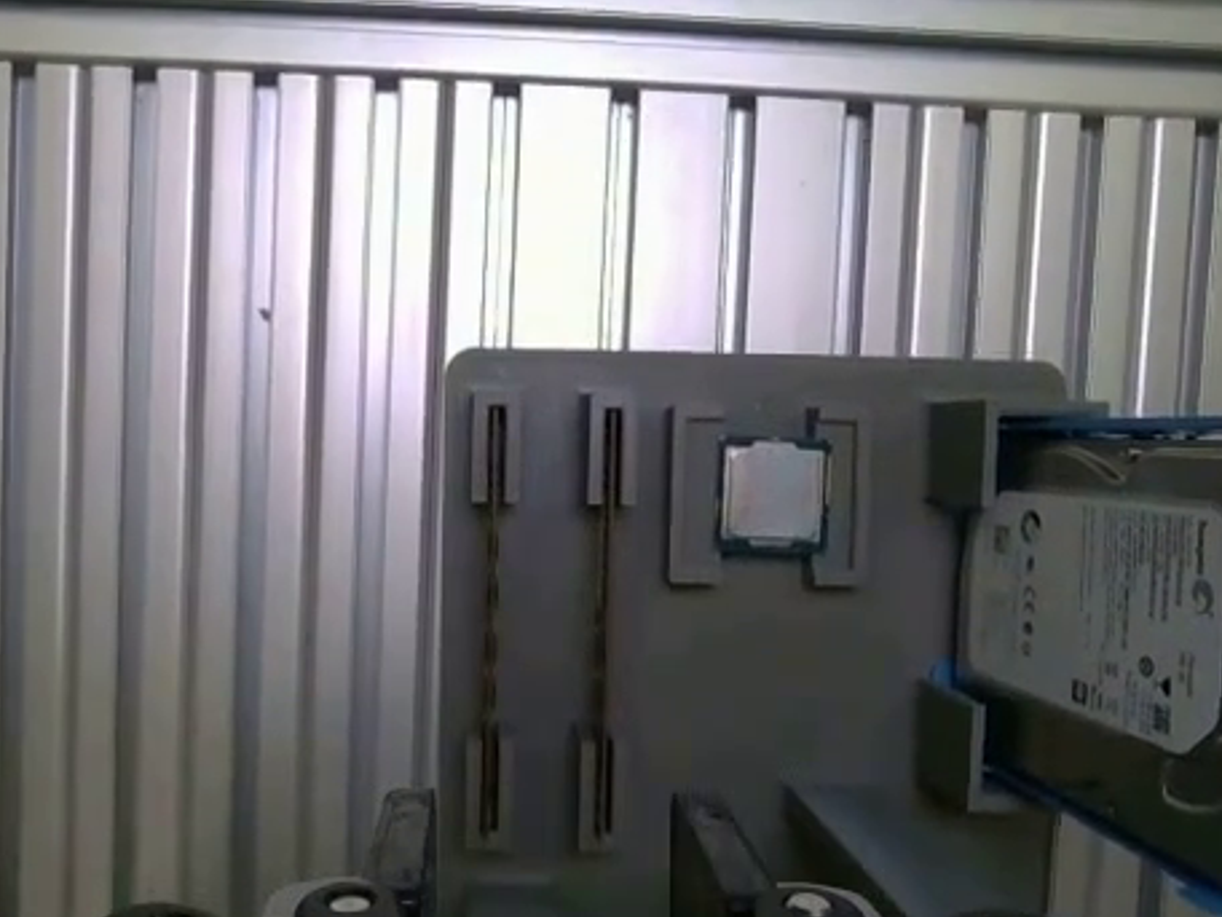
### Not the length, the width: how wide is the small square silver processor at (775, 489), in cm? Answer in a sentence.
A grasp on the small square silver processor at (775, 489) requires a jaw opening of about 3.3 centimetres.

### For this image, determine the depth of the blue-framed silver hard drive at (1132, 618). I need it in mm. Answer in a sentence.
The blue-framed silver hard drive at (1132, 618) is at a depth of 263 millimetres.

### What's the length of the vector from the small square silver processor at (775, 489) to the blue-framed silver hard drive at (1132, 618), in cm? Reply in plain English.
Straight-line distance, the small square silver processor at (775, 489) to the blue-framed silver hard drive at (1132, 618): 10.7 centimetres.

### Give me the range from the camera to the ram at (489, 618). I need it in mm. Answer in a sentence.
Seen from the camera, the ram at (489, 618) lies at a depth of 347 millimetres.

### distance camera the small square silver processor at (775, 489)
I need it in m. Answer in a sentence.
From the lens, the small square silver processor at (775, 489) is about 0.337 metres away.

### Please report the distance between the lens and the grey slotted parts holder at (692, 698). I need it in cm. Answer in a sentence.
The grey slotted parts holder at (692, 698) has a depth from the camera of 35.2 centimetres.

